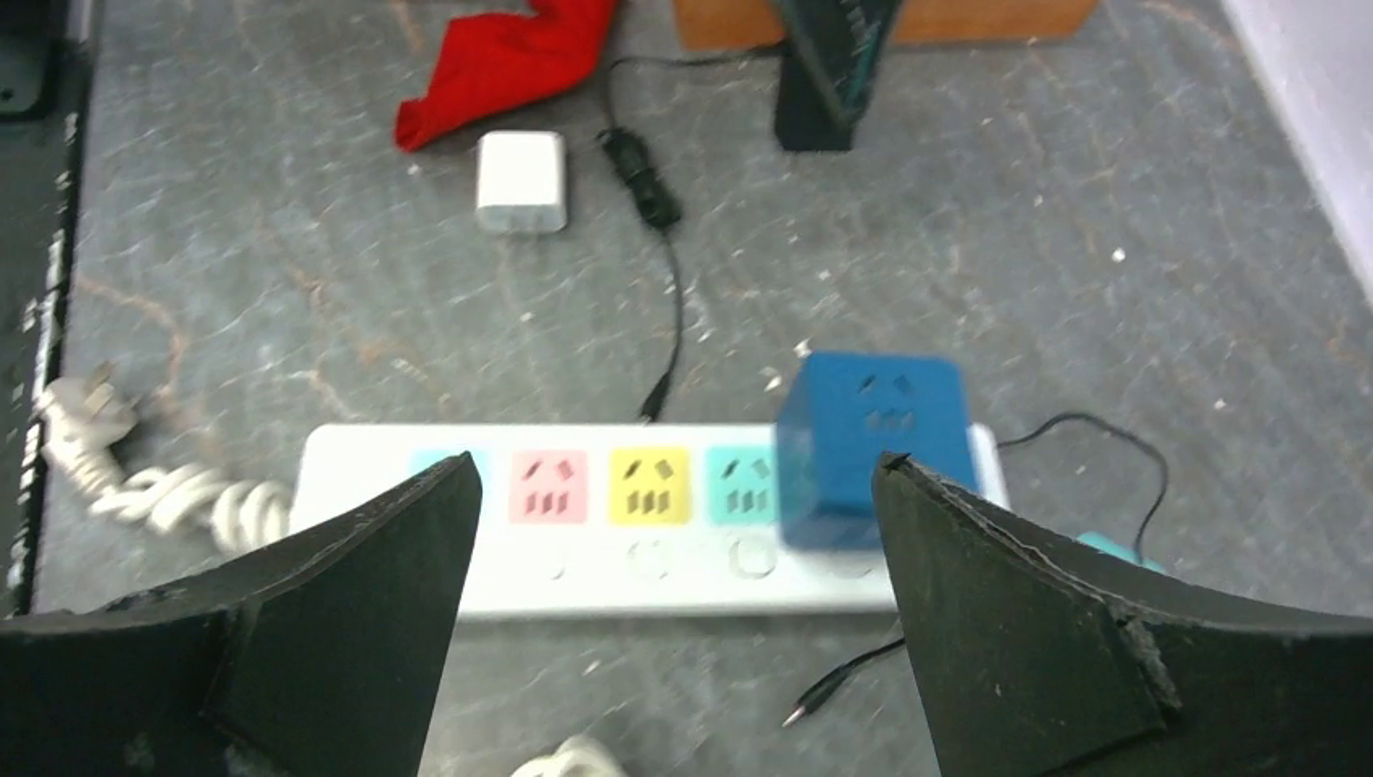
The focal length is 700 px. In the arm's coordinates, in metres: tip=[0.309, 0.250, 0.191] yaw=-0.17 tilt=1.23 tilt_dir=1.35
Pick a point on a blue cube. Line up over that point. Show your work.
Blue cube: at (870, 405)
Going straight down, the gripper lands at: (631, 548)
Gap right in the picture ≈ 0.081 m
Gap up in the picture ≈ 0.044 m
Picture right, in the arm's axes = (cos(yaw), sin(yaw)) = (cos(-0.17), sin(-0.17)) = (0.986, -0.169)
Picture up, in the arm's axes = (-sin(yaw), cos(yaw)) = (0.169, 0.986)
Move = gap right * picture right + gap up * picture up = 0.081 * (0.986, -0.169) + 0.044 * (0.169, 0.986) = (0.087, 0.030) m
Target = tip + move = (0.309, 0.250) + (0.087, 0.030) = (0.396, 0.280) m
Length of the move = sqrt(0.087^2 + 0.030^2) = 0.092 m
Already lined up (within 0.02 m)? 0.092 >= 0.02, so no
